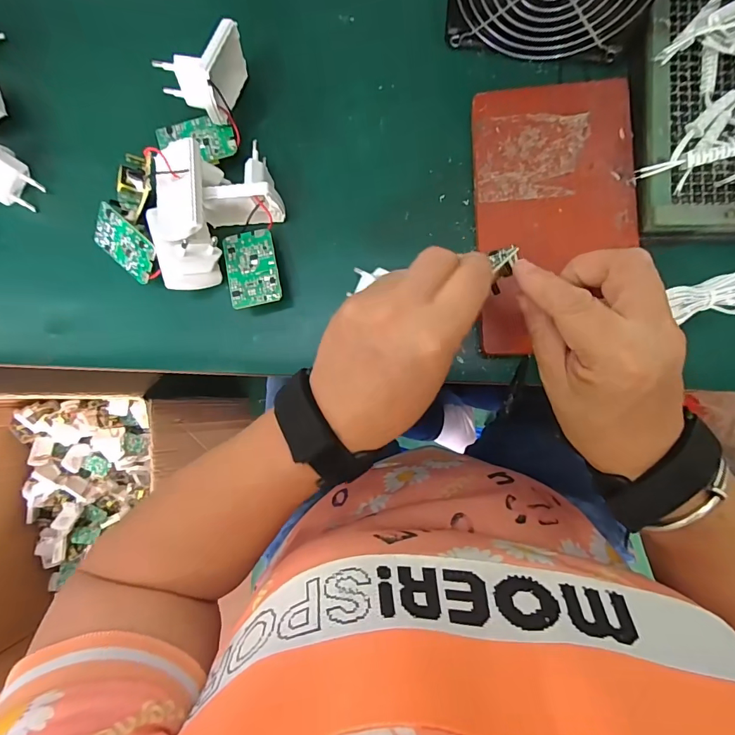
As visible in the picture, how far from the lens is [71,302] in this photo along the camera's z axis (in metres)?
0.332

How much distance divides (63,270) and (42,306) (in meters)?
0.033

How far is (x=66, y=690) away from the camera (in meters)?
0.167

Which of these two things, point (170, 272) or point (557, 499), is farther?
point (557, 499)

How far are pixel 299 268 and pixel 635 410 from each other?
0.751 ft

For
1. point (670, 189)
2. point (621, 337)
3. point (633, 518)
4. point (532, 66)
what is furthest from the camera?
point (532, 66)

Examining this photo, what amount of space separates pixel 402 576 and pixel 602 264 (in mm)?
171

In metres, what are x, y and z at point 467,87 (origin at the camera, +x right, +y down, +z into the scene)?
(0.072, -0.201, 0.298)

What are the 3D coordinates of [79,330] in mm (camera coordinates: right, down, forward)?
(-226, -29, 324)

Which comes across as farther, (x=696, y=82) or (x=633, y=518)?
(x=696, y=82)

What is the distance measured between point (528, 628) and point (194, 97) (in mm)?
367

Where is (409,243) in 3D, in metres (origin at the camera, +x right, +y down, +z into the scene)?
(0.030, -0.089, 0.298)

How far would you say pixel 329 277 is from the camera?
0.305 metres

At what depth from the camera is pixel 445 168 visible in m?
0.297

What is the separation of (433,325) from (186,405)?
0.617m

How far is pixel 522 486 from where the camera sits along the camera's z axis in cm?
31.4

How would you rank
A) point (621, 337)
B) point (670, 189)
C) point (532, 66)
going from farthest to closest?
point (532, 66)
point (670, 189)
point (621, 337)

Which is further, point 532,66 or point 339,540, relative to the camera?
point 532,66

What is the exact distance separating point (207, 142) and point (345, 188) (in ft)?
0.343

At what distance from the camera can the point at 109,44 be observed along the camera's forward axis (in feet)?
1.061

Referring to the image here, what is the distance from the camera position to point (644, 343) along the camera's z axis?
17.9 cm

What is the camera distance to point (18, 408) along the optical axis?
0.869m

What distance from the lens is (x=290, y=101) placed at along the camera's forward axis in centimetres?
30.9
